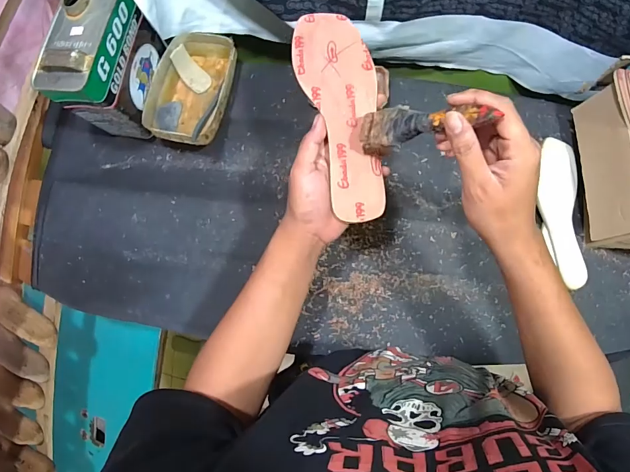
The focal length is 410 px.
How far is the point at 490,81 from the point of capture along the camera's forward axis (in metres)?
0.94

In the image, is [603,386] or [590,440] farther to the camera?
[603,386]

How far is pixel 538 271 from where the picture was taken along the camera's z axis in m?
0.32

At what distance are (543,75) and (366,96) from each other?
68.0 cm

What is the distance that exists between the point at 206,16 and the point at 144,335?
742 mm

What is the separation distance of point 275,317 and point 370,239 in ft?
0.79

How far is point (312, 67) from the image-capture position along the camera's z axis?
16.61 inches

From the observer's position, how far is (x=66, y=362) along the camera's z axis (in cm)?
88.7

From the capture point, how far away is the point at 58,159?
0.65m

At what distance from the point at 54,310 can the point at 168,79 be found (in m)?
0.48

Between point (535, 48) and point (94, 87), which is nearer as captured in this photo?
point (94, 87)

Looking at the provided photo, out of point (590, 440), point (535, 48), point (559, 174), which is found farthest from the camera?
point (535, 48)

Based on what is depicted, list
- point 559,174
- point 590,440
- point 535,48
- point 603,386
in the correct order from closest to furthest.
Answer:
point 590,440 < point 603,386 < point 559,174 < point 535,48

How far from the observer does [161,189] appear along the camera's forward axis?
2.148 ft

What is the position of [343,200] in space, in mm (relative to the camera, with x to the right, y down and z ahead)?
(31, -38, 436)

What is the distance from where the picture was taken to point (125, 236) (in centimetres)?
63.8

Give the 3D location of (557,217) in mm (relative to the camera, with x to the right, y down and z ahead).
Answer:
(400, -24, 592)

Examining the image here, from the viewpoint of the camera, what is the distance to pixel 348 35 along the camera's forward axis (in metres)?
0.42

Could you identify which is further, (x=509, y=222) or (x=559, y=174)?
(x=559, y=174)

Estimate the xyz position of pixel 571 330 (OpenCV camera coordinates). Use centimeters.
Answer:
(23.8, 9.6, 32.4)

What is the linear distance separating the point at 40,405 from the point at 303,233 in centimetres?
67.2

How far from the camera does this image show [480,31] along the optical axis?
740 millimetres

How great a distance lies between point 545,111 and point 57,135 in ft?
3.00
